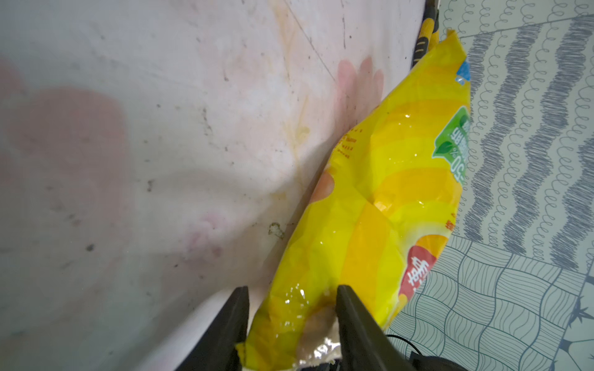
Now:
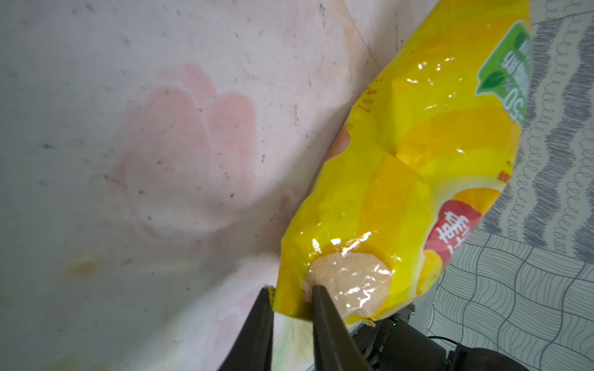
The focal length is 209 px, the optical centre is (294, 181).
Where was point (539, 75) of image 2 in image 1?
[475, 83]
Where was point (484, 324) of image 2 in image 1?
[434, 314]
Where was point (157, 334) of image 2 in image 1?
out of view
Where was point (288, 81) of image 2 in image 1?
[187, 74]
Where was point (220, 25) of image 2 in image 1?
out of view
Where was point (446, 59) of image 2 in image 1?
moved
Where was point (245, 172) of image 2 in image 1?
[116, 208]
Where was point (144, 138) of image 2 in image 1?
out of view
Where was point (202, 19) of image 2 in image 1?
out of view
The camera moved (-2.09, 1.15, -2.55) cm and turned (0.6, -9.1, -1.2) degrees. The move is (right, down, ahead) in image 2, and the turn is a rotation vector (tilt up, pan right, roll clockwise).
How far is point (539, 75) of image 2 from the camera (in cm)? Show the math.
In image 1: (475, 83)
Lens distortion: small, but non-square pixels can throw off triangulation
Estimated depth: about 34.3 cm
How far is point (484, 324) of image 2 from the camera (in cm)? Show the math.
In image 1: (434, 314)
Lens distortion: small, but non-square pixels can throw off triangulation
Estimated depth: about 41.8 cm
